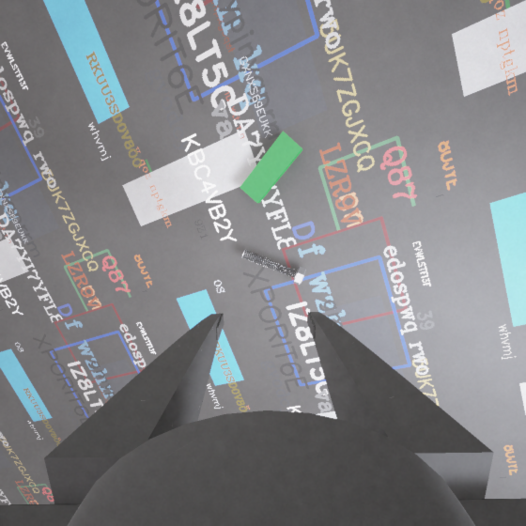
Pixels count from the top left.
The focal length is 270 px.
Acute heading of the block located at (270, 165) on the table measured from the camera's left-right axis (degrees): 50°
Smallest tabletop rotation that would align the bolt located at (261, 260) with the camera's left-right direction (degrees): 20°
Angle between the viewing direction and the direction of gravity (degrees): 18°
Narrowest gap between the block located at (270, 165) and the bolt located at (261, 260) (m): 0.037 m
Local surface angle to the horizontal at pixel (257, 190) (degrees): 0°
